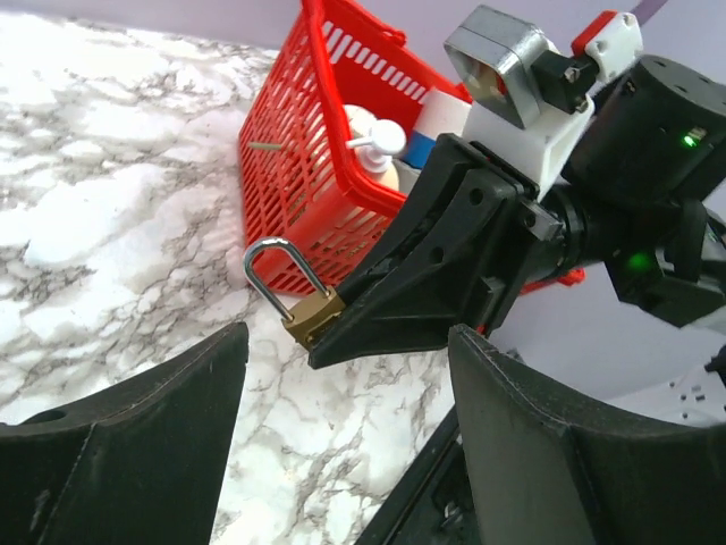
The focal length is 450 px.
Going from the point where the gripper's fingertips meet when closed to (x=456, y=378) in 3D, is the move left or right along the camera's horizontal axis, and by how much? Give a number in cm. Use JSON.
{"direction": "right", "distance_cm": 3.4}

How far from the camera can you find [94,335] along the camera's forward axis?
39.8 centimetres

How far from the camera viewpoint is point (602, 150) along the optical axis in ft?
0.752

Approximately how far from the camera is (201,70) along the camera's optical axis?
671mm

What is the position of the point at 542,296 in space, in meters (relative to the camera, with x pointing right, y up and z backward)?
(0.328, -0.035, -0.822)

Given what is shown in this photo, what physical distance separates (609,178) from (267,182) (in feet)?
1.249

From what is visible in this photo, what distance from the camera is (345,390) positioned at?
0.563 meters

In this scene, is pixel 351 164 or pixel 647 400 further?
pixel 647 400

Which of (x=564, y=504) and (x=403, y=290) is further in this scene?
(x=403, y=290)

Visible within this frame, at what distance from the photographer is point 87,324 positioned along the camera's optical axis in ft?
1.308

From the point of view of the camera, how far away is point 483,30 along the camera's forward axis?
0.182 metres

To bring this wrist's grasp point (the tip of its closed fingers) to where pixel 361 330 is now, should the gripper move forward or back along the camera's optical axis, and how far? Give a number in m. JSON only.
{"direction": "forward", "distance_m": 0.073}

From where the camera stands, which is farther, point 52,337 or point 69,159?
point 69,159

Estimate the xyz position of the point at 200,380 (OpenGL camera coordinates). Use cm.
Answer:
(-4.0, -2.5, -10.7)

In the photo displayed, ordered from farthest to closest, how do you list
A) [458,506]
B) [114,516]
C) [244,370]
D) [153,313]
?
[458,506] → [153,313] → [244,370] → [114,516]

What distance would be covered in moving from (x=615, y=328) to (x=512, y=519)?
0.790 m

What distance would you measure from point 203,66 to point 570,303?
73.2cm

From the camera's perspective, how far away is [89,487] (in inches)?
2.55

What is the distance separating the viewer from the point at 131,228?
471 mm

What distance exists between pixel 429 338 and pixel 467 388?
0.125m

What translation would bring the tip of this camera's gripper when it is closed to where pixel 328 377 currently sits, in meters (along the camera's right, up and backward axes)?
(-0.041, -0.105, -0.405)

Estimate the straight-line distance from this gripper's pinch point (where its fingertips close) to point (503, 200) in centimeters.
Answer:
9.6

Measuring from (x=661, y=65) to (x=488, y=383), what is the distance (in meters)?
0.215

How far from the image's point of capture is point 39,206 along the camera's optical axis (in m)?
0.418

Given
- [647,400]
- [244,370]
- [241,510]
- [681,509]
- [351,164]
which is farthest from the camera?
[647,400]

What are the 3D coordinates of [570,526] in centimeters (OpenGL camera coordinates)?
(3.1, -3.7, -6.6)

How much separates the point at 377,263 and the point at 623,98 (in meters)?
0.146
